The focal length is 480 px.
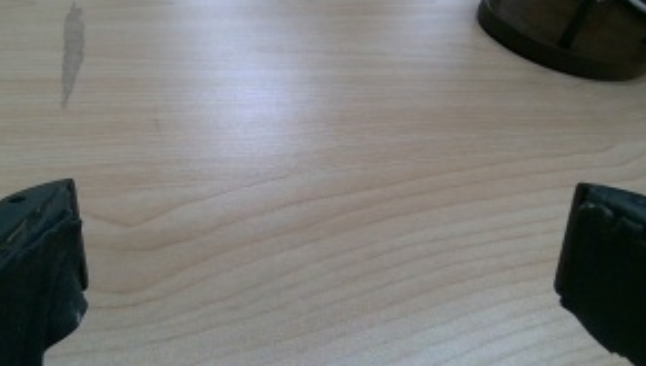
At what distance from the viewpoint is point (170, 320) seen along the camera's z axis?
12.7 centimetres

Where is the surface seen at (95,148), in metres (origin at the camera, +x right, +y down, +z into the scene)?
(-0.084, -0.013, 0.170)

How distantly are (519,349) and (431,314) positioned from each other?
0.087 feet

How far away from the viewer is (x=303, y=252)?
155 millimetres

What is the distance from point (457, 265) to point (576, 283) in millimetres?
77

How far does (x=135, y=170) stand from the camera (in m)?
0.166

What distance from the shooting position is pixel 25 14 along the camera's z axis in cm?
22.8

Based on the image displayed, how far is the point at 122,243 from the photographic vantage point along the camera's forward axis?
0.468 feet

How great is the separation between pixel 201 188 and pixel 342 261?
0.055 metres

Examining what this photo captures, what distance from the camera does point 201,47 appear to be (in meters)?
0.236

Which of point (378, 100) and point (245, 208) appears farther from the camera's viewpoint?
point (378, 100)

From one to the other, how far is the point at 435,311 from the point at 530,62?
199mm

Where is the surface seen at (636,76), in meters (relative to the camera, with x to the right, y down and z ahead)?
(0.179, -0.062, 0.296)

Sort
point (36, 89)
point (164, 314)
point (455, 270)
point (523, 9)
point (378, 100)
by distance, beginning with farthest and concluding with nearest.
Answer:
point (523, 9) > point (378, 100) > point (36, 89) > point (455, 270) > point (164, 314)

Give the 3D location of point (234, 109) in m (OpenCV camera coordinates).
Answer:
(-0.038, -0.032, 0.204)

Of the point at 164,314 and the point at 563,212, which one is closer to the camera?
the point at 164,314

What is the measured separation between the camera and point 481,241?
0.175m

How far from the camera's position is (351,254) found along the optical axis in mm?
158

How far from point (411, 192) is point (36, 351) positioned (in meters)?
0.142

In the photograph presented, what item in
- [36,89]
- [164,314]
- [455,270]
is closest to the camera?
[164,314]

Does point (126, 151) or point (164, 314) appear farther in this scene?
point (126, 151)

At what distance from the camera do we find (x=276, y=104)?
0.212 metres

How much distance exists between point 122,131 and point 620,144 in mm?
228
